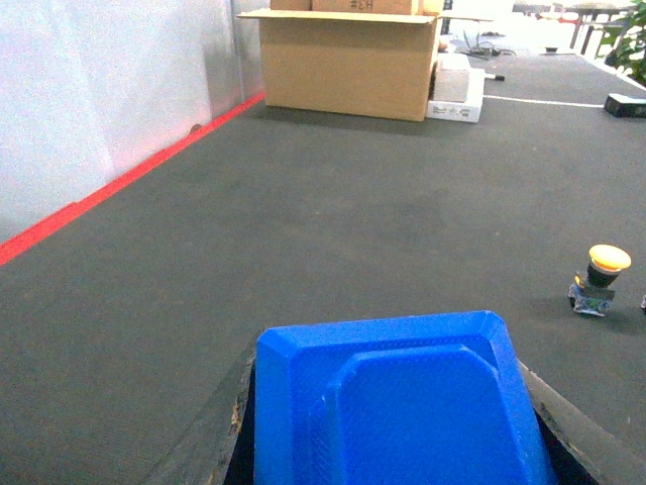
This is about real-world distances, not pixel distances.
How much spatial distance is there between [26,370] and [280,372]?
466 millimetres

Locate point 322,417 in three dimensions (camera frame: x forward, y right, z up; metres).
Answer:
(0.063, -0.002, -0.025)

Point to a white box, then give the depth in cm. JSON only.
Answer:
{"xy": [456, 91], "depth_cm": 109.7}

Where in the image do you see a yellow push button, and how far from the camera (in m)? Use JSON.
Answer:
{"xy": [604, 277], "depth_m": 0.452}

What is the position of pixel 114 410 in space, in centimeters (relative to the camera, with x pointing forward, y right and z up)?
(37.6, -20.3, -14.5)

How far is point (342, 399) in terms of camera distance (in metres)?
0.06

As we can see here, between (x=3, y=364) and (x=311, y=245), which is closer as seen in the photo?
(x=3, y=364)

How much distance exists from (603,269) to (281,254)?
39.8cm

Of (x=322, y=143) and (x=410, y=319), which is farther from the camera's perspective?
(x=322, y=143)

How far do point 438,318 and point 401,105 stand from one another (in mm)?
1115

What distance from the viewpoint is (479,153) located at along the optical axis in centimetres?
93.3

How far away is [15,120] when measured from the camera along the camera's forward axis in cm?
61.2

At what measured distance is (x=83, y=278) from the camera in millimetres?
537

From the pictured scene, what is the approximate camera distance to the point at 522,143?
0.99 meters

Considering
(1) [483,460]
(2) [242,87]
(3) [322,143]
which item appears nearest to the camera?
(1) [483,460]

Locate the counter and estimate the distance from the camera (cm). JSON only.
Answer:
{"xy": [302, 231], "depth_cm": 64.0}

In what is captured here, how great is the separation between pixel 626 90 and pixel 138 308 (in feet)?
5.82

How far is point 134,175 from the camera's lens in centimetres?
82.1

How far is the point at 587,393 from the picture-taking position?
0.40 metres

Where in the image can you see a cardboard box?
(347, 61)

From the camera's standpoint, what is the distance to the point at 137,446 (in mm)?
349
